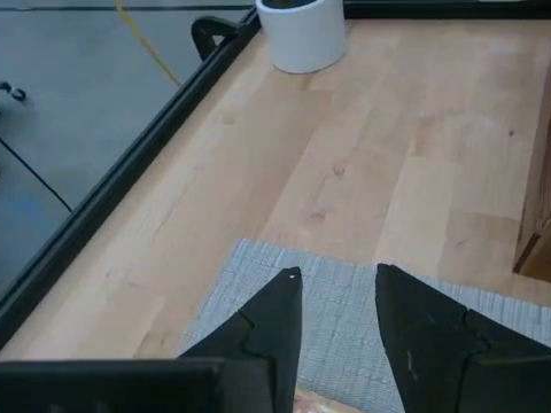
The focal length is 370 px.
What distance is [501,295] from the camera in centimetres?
22.7

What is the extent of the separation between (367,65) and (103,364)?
431 mm

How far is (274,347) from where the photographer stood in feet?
0.207

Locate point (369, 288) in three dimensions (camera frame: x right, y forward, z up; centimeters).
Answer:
(6.5, 25.4, -5.7)

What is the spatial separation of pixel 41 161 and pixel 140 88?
2.160 ft

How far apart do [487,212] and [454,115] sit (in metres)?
0.113

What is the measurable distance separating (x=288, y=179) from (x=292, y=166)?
1.5 centimetres

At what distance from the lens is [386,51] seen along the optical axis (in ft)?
1.383

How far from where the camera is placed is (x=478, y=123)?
1.051 ft

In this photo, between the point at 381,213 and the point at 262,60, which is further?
the point at 262,60

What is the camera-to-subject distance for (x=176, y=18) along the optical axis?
2.717 m

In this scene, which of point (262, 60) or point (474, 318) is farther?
point (262, 60)

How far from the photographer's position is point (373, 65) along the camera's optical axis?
1.342 feet

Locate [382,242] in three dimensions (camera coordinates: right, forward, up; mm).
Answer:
(80, 273, -27)

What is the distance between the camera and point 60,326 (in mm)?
302

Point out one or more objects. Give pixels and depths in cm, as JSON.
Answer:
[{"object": "mat", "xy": [332, 299], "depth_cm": 25.5}, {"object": "white cylindrical pot", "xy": [300, 33], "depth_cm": 39.6}]

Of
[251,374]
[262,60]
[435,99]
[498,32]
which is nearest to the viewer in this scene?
[251,374]

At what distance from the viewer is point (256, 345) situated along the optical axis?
0.062 metres
